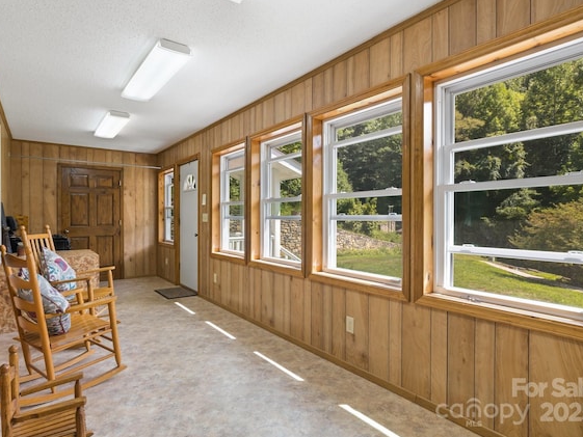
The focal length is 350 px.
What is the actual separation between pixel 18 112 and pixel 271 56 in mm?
3360

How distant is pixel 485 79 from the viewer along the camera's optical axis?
6.62 ft

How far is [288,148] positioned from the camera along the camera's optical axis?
3683mm

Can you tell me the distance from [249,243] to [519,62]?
2.83m

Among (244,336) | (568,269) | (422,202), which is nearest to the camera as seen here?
(568,269)

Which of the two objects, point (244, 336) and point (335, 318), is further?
point (244, 336)

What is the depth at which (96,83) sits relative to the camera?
3211mm

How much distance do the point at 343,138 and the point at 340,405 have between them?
1997 mm

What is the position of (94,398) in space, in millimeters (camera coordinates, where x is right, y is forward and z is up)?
(-1260, 2221, -1146)

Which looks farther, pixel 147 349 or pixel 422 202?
pixel 147 349

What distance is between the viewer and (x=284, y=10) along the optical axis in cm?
211

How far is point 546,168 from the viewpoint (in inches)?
70.3

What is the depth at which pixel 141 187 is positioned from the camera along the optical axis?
6.58m

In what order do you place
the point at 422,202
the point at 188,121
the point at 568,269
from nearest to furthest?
the point at 568,269 < the point at 422,202 < the point at 188,121

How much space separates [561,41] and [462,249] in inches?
44.9

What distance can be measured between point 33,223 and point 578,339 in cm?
673

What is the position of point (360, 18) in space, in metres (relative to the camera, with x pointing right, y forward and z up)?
(0.43, 2.20, 1.26)

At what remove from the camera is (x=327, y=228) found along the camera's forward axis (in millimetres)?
3009

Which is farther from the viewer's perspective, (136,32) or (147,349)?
(147,349)

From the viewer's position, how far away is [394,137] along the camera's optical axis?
8.32 feet

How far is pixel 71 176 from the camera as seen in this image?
19.3 feet

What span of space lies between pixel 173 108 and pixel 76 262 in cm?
212

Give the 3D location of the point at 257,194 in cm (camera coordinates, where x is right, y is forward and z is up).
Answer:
(-39, 391, 27)
